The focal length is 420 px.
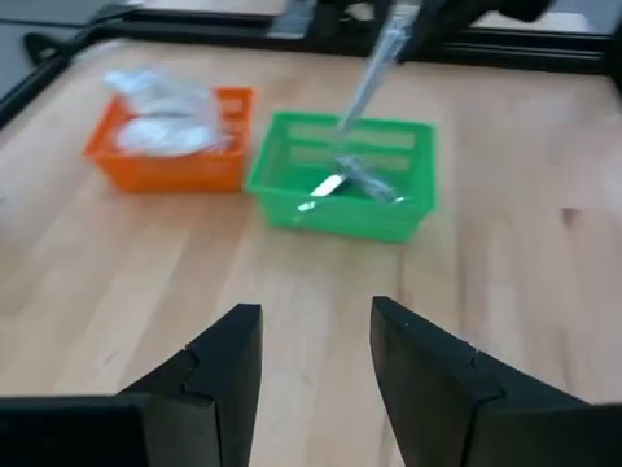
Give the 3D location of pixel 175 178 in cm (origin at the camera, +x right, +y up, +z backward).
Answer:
(-13.2, 5.3, -39.7)

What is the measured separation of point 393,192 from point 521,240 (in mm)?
121

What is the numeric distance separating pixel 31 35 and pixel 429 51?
57.5 cm

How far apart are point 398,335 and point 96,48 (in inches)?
27.95

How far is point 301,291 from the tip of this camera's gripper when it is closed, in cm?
24.3

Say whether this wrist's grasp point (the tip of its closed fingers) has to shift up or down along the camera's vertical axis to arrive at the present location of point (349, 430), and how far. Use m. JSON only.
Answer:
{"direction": "down", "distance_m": 0.111}

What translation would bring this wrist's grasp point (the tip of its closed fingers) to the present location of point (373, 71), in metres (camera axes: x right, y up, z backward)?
(0.041, 0.128, -0.175)

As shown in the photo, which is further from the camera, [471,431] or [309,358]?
[309,358]

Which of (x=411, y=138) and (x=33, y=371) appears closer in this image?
(x=33, y=371)

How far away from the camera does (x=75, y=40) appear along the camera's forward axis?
1.965 feet

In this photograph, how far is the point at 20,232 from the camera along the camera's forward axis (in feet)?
1.261

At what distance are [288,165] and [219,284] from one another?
6.07 inches

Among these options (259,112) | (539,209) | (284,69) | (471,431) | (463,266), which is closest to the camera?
(471,431)

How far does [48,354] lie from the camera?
0.306 meters

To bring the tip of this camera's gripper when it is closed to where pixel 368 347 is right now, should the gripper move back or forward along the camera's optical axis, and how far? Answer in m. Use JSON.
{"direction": "forward", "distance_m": 0.211}

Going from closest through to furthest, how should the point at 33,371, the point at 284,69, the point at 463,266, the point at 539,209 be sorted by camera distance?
the point at 33,371
the point at 463,266
the point at 539,209
the point at 284,69

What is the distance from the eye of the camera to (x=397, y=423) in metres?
0.089

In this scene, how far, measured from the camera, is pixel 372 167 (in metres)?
0.436

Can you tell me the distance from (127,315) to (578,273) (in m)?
0.379

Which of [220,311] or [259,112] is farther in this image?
[259,112]

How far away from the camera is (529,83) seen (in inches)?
22.53

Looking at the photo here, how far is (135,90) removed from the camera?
366 mm

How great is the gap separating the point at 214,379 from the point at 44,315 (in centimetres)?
33.8

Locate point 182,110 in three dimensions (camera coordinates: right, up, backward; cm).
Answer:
(-11.9, 11.2, -37.7)

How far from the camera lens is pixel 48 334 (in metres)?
0.317

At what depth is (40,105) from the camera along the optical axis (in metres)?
0.525

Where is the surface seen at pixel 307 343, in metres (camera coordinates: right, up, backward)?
(-0.003, -0.084, -0.321)
